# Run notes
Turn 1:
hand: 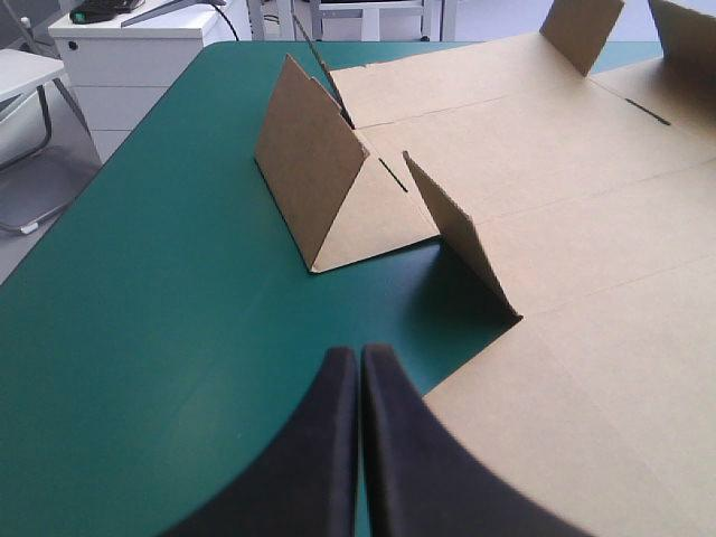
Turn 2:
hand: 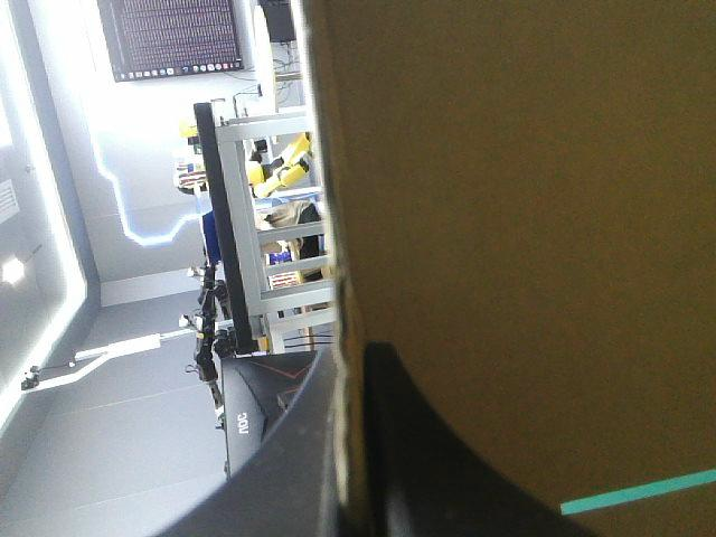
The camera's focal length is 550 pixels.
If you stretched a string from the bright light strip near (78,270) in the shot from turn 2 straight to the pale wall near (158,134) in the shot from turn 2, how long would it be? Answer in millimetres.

1511

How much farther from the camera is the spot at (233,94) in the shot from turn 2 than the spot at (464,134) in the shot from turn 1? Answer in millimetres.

5095

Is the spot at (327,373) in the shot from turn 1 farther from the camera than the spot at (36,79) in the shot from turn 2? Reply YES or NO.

NO.

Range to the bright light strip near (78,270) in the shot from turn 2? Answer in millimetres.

5340

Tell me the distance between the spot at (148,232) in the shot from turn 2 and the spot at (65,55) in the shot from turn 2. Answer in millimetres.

1780

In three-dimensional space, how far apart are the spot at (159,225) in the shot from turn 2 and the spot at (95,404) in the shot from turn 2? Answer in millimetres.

1894

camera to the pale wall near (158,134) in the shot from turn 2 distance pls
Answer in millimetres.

5492

